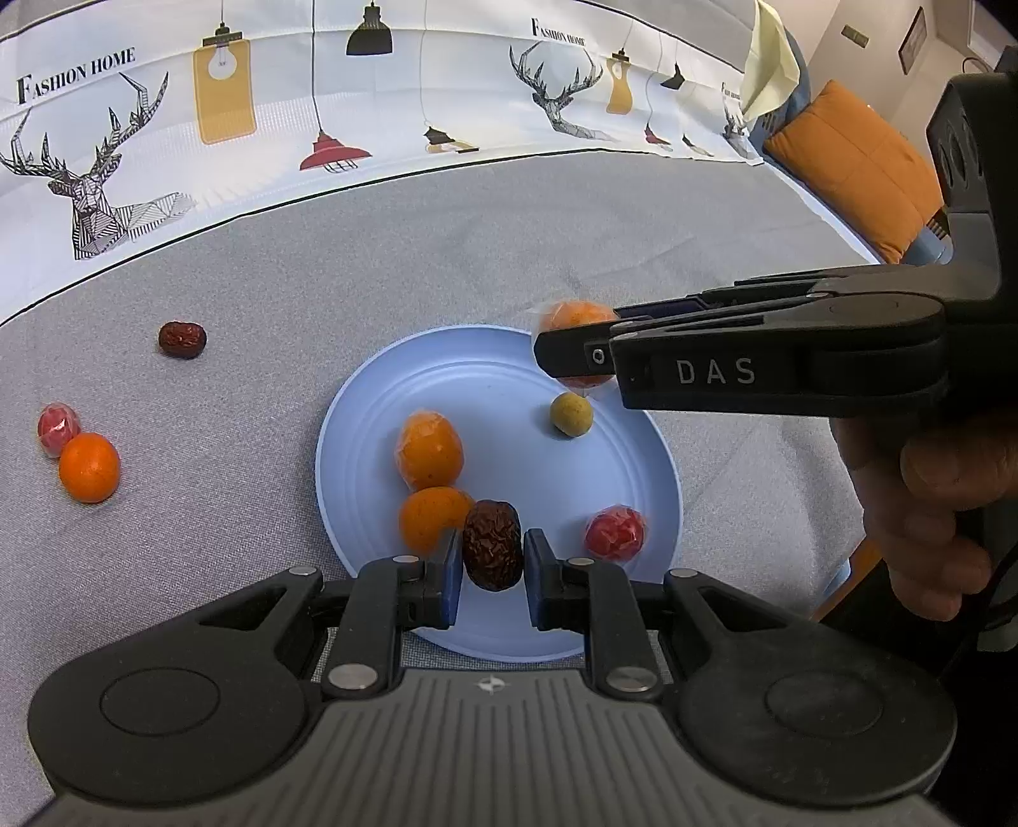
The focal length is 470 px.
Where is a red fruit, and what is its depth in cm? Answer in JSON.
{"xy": [616, 532], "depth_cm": 23.1}
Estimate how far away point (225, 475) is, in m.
0.217
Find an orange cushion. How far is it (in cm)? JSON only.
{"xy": [839, 147], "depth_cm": 88.2}
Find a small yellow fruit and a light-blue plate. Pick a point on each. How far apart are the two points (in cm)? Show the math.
Small yellow fruit: pixel (571, 411), depth: about 27.4 cm
Light-blue plate: pixel (478, 375), depth: about 28.8 cm
Offset in the image plane: about 5.9 cm
Depth offset = 28.8 - 27.4 = 1.4 cm
Distance = sqrt(offset in the image plane^2 + depth offset^2) = sqrt(5.9^2 + 1.4^2) = 6.1 cm
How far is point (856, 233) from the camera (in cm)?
90.3
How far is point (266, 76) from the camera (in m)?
0.338
